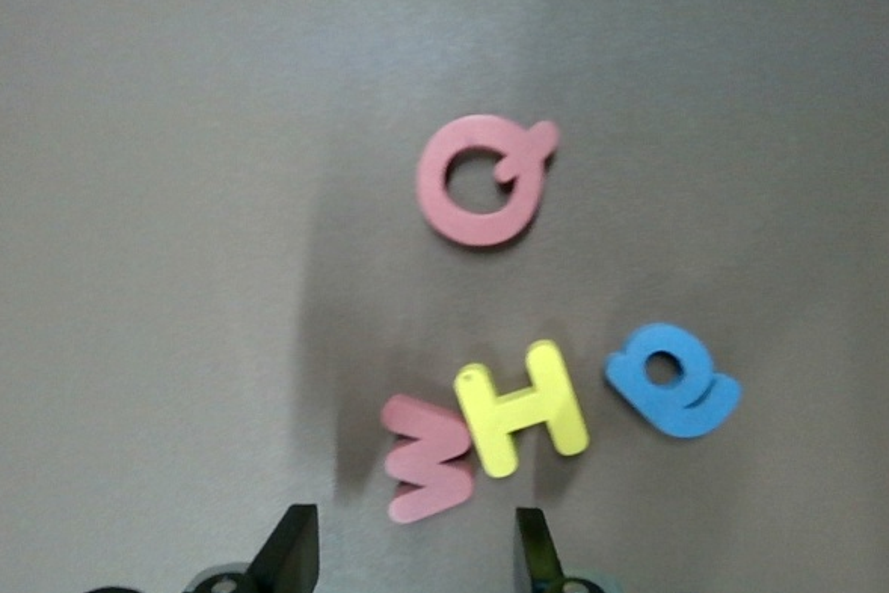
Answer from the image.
end effector aim correction toward the red w-shaped letter (millimeters):
7 to the right, then 19 up
